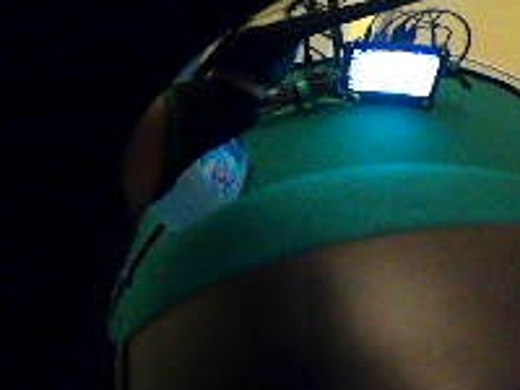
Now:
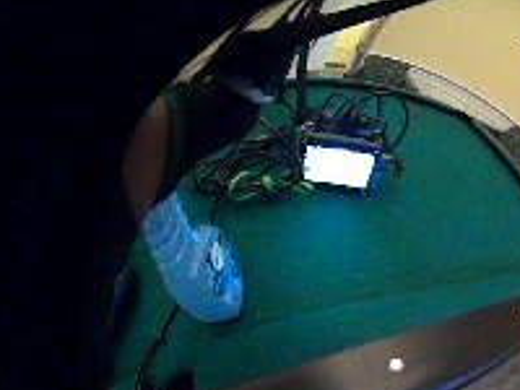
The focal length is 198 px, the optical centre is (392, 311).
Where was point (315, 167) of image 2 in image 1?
[362, 76]
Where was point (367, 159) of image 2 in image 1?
[431, 61]
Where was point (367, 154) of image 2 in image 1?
[431, 55]
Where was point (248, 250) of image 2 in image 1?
[270, 155]
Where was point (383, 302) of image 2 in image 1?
[509, 176]
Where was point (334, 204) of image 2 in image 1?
[389, 113]
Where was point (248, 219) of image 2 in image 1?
[275, 132]
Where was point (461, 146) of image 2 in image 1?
[513, 100]
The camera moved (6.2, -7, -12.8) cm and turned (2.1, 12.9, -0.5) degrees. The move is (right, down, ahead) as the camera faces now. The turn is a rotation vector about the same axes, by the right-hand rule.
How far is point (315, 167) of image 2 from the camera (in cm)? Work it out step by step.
Match in image 1: (362, 76)
Lens distortion: too large to triangulate
Depth ≈ 27.7 cm
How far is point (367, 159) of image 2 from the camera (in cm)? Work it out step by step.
Match in image 1: (431, 61)
Lens distortion: too large to triangulate
Depth ≈ 27.7 cm
